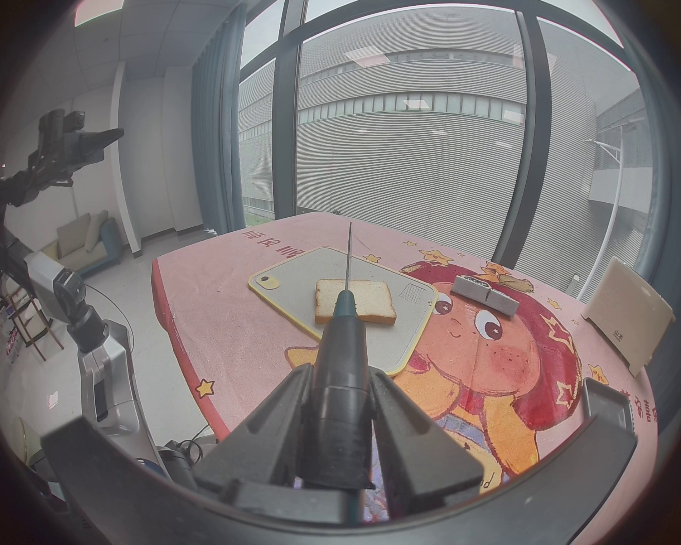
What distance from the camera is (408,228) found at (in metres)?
0.971

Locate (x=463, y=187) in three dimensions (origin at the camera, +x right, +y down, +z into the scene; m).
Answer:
(0.564, -0.392, 0.714)

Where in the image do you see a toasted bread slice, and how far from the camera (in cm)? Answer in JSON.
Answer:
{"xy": [375, 302], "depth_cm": 23.2}

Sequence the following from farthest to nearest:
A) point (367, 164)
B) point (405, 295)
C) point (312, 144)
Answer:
point (312, 144) > point (367, 164) > point (405, 295)

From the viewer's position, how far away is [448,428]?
0.112 metres

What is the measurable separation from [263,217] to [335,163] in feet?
3.535

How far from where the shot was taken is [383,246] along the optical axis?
0.440 meters

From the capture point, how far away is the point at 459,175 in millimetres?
700

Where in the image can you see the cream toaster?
(628,315)

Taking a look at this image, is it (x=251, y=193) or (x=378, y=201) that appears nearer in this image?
(x=378, y=201)

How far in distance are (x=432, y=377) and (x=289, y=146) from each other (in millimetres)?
1530

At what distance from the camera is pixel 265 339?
0.190m

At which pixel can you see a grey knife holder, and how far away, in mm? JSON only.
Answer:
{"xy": [486, 294], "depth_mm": 252}

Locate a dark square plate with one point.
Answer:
(605, 402)

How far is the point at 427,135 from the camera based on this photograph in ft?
2.317

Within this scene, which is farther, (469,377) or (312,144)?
(312,144)

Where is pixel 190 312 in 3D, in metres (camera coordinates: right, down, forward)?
(-0.204, 0.055, 0.207)

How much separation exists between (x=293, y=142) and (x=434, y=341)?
151.6 centimetres

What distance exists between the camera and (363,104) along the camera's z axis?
0.805m

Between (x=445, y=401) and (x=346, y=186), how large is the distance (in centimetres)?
117.5

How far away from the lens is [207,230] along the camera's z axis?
97.99 inches
